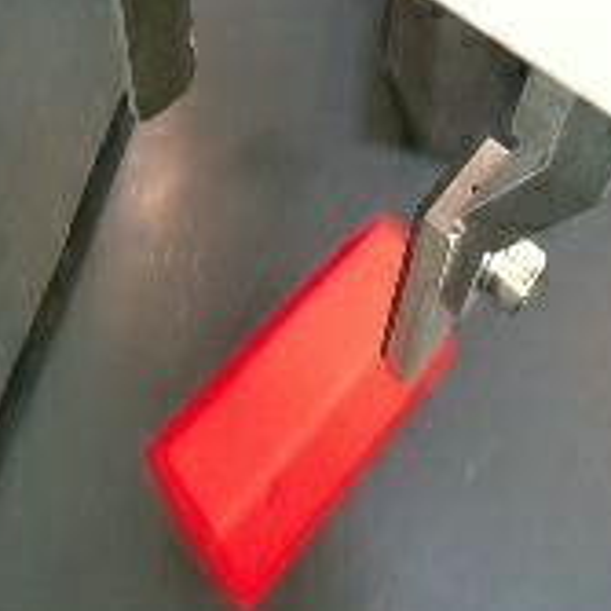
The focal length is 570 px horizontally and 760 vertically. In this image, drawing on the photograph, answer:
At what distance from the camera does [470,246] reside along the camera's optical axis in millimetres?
112

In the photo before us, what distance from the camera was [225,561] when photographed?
0.15 metres

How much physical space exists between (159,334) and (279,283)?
53mm

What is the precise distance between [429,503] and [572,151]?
0.14 meters

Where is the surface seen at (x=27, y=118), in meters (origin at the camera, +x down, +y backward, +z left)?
(-0.058, -0.226, 0.115)

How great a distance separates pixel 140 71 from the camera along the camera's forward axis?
0.483ft

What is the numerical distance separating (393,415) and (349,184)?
10.5 centimetres

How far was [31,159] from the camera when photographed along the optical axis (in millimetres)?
224

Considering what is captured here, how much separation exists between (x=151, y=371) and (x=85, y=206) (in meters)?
0.07

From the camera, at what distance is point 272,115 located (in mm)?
287

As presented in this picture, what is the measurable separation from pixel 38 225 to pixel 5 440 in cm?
6.6

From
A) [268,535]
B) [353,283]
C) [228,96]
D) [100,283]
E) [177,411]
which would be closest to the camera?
[268,535]

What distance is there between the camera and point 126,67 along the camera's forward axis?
0.481 ft

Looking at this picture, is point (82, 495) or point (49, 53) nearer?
point (82, 495)

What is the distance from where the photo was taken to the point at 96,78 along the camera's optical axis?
259mm

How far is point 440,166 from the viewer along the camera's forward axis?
282 millimetres

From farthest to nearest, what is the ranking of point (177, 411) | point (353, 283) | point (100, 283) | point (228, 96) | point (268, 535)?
point (228, 96) → point (100, 283) → point (177, 411) → point (353, 283) → point (268, 535)

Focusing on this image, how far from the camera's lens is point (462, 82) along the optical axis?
299 millimetres

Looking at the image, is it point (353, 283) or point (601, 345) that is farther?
point (601, 345)

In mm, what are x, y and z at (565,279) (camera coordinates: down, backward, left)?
(-8, -259, -112)

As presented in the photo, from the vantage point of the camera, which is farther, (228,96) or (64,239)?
(228,96)

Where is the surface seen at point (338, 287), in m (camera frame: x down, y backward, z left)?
(-0.005, -0.191, -0.010)

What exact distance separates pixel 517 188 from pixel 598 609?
14.8 cm
